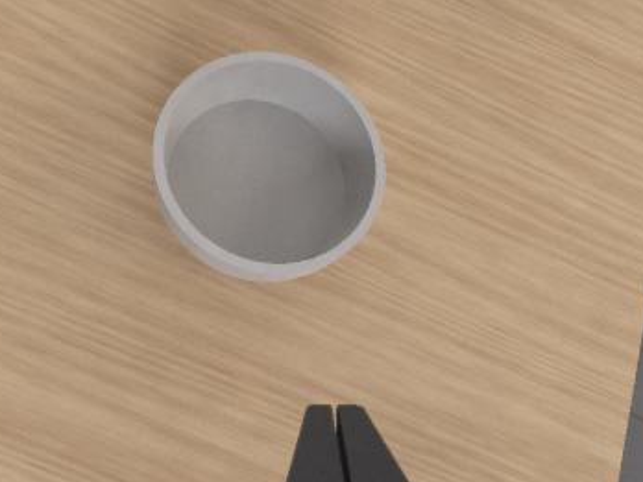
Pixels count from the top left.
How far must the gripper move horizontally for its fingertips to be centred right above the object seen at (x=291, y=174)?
About 2.4 inches
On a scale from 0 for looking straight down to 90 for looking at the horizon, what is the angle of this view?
About 23°
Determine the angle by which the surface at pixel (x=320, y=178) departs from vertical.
About 90°
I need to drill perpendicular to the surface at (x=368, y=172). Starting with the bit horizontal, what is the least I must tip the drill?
About 5°
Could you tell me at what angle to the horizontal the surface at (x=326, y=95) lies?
About 87°
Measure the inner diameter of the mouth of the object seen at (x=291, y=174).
About 2.0 inches
